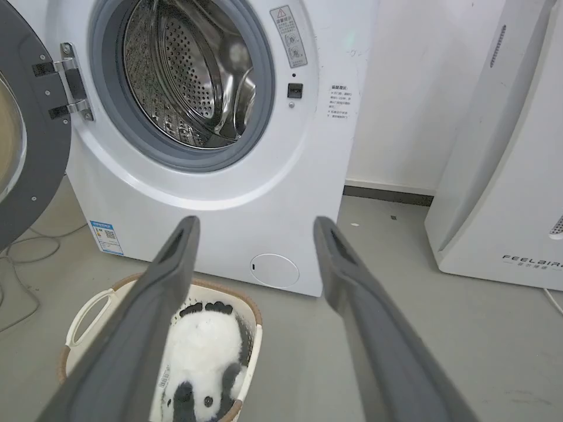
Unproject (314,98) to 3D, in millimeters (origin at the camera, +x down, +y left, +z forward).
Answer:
(-172, -48, 443)

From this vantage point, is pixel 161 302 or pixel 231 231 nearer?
pixel 161 302

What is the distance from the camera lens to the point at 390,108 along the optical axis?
0.90 metres

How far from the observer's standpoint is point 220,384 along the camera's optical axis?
43.9 centimetres

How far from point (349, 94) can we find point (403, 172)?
2.200ft

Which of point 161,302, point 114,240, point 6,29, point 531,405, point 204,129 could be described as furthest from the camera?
point 204,129

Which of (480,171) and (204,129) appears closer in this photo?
(480,171)

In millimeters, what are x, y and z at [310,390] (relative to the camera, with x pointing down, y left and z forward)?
(337, -53, 548)

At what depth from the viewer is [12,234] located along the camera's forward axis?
0.45 metres

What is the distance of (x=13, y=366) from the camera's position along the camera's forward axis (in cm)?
51.9

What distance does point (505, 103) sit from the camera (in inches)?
22.56

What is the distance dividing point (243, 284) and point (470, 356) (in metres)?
0.51

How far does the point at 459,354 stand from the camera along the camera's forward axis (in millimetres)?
632

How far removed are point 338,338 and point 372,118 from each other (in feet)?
2.14

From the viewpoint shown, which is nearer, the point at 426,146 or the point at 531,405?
the point at 531,405

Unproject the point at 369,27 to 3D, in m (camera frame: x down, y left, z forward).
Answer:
(-0.230, -0.109, 0.366)

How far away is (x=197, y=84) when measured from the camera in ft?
2.64

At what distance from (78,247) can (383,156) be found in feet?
3.33

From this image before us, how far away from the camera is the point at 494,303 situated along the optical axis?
744 mm

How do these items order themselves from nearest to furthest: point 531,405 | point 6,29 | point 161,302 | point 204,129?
1. point 161,302
2. point 6,29
3. point 531,405
4. point 204,129

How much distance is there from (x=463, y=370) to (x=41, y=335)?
89.6 centimetres

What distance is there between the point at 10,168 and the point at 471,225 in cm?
92.4

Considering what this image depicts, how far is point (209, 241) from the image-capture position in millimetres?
648
